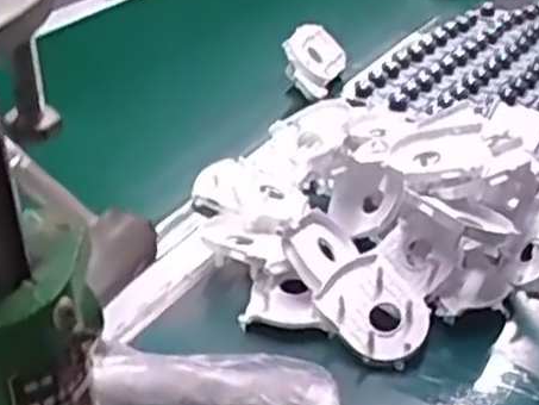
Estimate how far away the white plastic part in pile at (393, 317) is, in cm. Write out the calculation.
Edge pixels: (337, 271), (416, 352)
True span: about 8.5 cm
Apparent span = sqrt((416 - 337)^2 + (352 - 271)^2) = 113 px
Focal length: about 830 px
Depth = focal length * true span / apparent span = 830 * 8.5 / 113 = 62.4 cm
